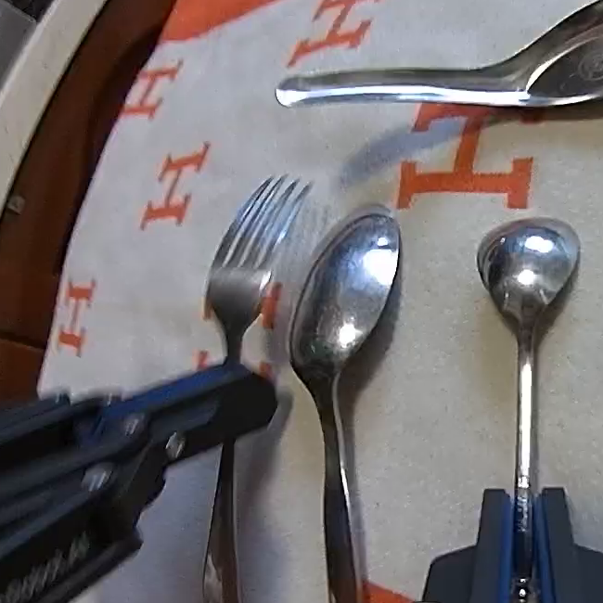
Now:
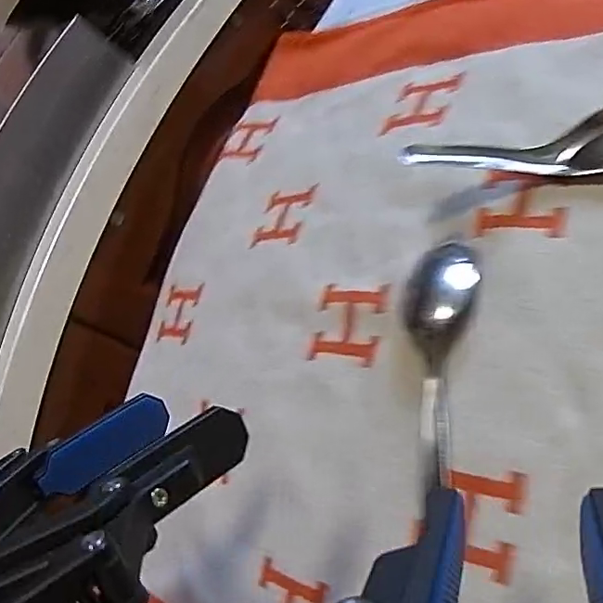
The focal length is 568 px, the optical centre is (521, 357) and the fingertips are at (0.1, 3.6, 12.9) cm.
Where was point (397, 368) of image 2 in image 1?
[295, 412]
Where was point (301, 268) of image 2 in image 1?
[186, 259]
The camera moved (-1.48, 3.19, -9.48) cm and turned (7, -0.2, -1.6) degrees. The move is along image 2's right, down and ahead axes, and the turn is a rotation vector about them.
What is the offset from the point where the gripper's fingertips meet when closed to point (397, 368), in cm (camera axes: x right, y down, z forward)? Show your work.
Same point in image 1: (295, 412)
Lens distortion: large, but it has little effect on this depth
Corrected for the turn = (295, 412) rotated by (-7, 0.2, 1.6) degrees = (291, 477)
Shift in y = 477 - 368 = 109 px
Pixels from centre = 477 - 357 = 120 px
Depth = (focal length * move down - pixels from centre * move ahead) / shift = (568 * 3.19 - 120 * (-9.48)) / 109 = (1811.92 - (-1137.6)) / 109 = 2949.52 / 109 = 27.1 cm
Right of the camera = (x - centre x) * depth / focal length = (397 - 521) * 27.1 / 568 = -5.9 cm
Down from the camera = (y - centre y) * depth / focal length = (368 - 357) * 27.1 / 568 = 0.5 cm
From the fingertips = (right, down, depth) - fingertips = (-5.9, 0.5, 27.1) - (0.1, 3.6, 12.9) = (-6.0, -3.1, 14.2) cm
Is that point where the fingertips would close? no
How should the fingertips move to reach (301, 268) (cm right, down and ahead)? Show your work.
Same point in image 1: (186, 259)
Lens distortion: too large to triangulate
Depth ≈ 31.6 cm
Right of the camera ≈ -13.0 cm
Down from the camera ≈ -5.3 cm
From the fingertips = (right, down, depth) - fingertips = (-13.0, -5.3, 31.6) - (0.1, 3.6, 12.9) = (-13.1, -8.9, 18.7) cm
Is that point where the fingertips would close? no
